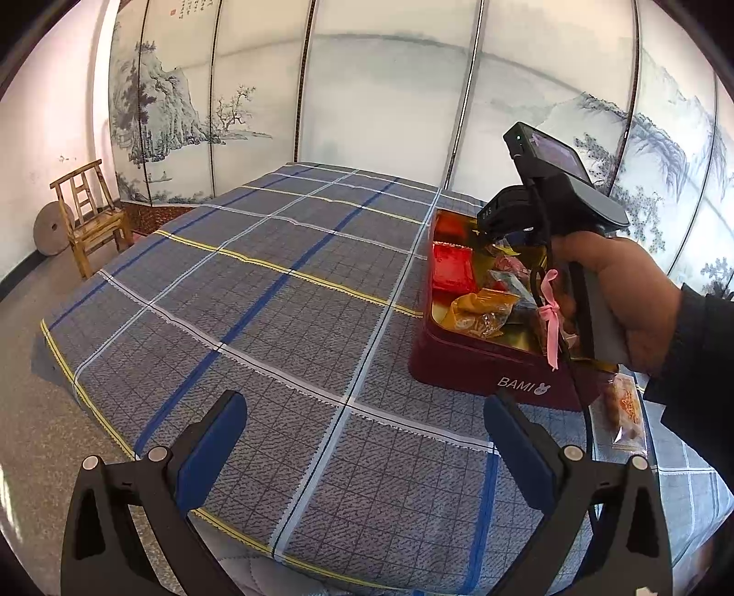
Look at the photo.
Distance, the point at [215, 364] to the point at [279, 471], in mm? Tell me briefly.
About 91 mm, straight-line.
Distance, the point at [580, 252] to the point at [159, 168], in mm? Tell me briefly.
About 1643 mm, straight-line.
Distance, the point at [169, 141] to the point at [253, 164], in mm? Tell me briefly.
About 575 mm, straight-line.
Which lies at a shorter distance from the camera: the point at [279, 471] or the point at [169, 141]? Tell me briefly.
I'd say the point at [279, 471].
Depth estimate for the point at [159, 168], please. Answer in mm. Tell me briefly.
Roughly 1023 mm.
